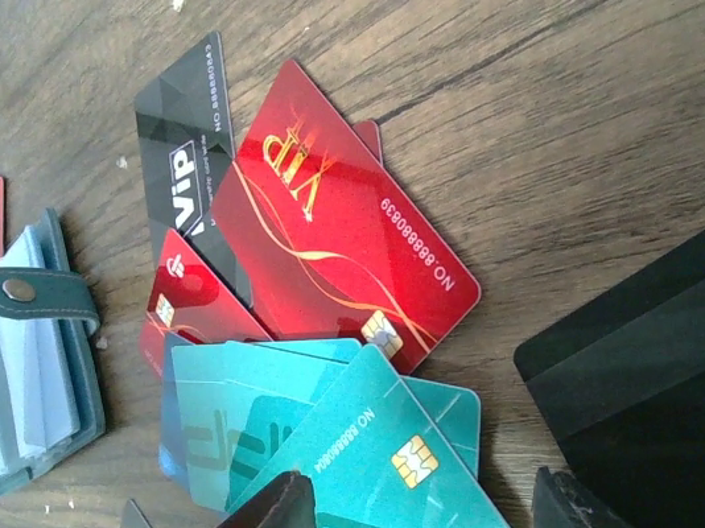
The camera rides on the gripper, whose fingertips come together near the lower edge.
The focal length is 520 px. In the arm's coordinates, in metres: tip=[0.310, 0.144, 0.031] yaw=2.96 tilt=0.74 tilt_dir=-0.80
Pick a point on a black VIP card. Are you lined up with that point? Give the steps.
Black VIP card: at (178, 119)
Where the gripper would land, going straight down: (464, 481)
Error right in the picture ≈ -0.111 m
Error up in the picture ≈ 0.096 m
Picture right, in the arm's axes = (cos(yaw), sin(yaw)) = (cos(2.96), sin(2.96)) = (-0.984, 0.181)
Picture up, in the arm's axes = (-sin(yaw), cos(yaw)) = (-0.181, -0.984)
Move = error right × picture right + error up × picture up = -0.111 × (-0.984, 0.181) + 0.096 × (-0.181, -0.984) = (0.092, -0.115) m
New position = tip + move = (0.310, 0.144) + (0.092, -0.115) = (0.402, 0.029) m
Length of the move = √(0.092² + (-0.115)²) = 0.147 m
Lined up (within 0.02 m)? 0.147 ≥ 0.02, so no
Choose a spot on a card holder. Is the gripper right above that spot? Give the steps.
Card holder: at (34, 370)
Where the gripper would land, going straight down: (464, 481)
Error right in the picture ≈ -0.215 m
Error up in the picture ≈ 0.005 m
Picture right, in the arm's axes = (cos(yaw), sin(yaw)) = (cos(2.96), sin(2.96)) = (-0.984, 0.181)
Picture up, in the arm's axes = (-sin(yaw), cos(yaw)) = (-0.181, -0.984)
Move = error right × picture right + error up × picture up = -0.215 × (-0.984, 0.181) + 0.005 × (-0.181, -0.984) = (0.211, -0.044) m
New position = tip + move = (0.310, 0.144) + (0.211, -0.044) = (0.521, 0.100) m
Length of the move = √(0.211² + (-0.044)²) = 0.216 m
Lined up (within 0.02 m)? 0.216 ≥ 0.02, so no
